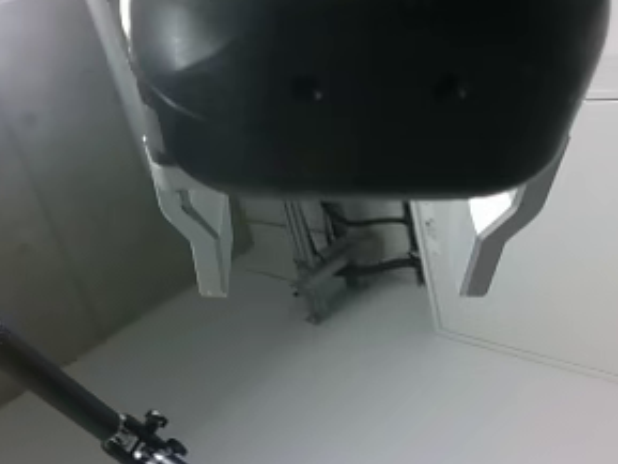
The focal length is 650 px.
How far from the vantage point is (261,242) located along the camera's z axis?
292.1 centimetres

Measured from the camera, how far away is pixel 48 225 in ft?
7.549

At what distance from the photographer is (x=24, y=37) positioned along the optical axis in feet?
7.103

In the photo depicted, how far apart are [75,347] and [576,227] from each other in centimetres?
179.5

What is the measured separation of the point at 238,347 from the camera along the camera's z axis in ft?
7.159

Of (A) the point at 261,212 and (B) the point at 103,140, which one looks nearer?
(B) the point at 103,140

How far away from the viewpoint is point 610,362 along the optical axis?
159.8cm

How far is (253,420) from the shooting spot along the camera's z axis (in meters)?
1.806

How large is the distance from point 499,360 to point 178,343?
1117 millimetres

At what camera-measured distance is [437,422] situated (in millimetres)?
1632

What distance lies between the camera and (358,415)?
172.3 centimetres

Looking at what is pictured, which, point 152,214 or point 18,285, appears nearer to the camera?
point 18,285

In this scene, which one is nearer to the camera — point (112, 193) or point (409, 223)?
point (409, 223)

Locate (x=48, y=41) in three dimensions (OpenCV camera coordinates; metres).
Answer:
(-0.895, -0.653, 2.225)

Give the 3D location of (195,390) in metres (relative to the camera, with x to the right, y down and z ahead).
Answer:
(-0.353, 0.493, 2.010)

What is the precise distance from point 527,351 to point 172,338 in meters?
1.232

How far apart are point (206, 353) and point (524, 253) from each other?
111.1 centimetres

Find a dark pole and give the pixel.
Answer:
[24, 370]
